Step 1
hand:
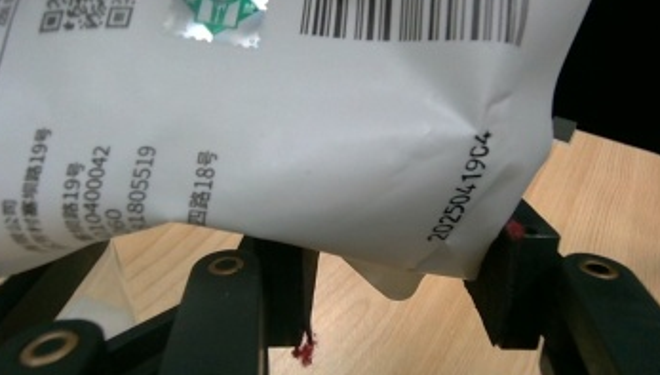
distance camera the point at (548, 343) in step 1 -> 70 millimeters
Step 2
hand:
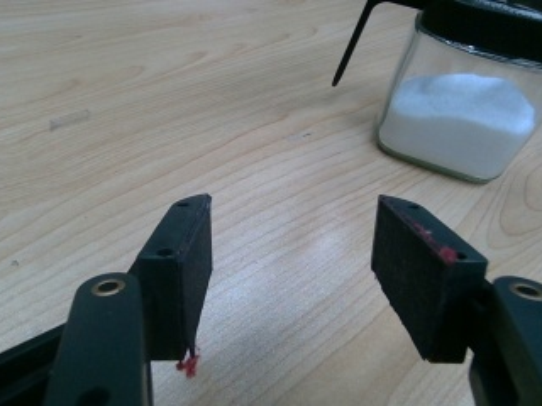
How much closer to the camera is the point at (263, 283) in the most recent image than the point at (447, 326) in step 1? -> 44 millimeters
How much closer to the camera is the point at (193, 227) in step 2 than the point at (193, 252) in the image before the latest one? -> 135 millimeters
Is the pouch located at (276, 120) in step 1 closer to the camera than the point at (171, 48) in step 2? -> yep
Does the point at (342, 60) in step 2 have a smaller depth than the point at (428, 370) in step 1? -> nope
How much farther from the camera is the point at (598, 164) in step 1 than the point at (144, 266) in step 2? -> 240 millimeters
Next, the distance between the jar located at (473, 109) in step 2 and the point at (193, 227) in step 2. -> 156 millimeters
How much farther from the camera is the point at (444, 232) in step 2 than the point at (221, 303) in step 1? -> 21 millimeters
